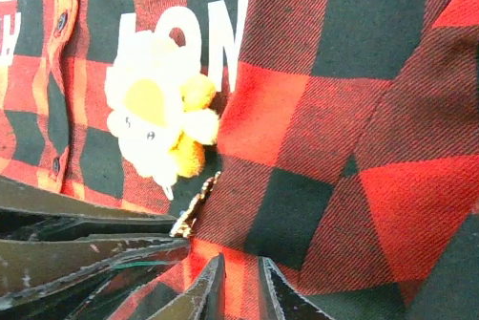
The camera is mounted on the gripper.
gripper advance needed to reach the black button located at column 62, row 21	14.5 centimeters
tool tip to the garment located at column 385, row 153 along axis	1.5 centimeters
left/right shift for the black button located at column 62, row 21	10.4 centimeters to the left
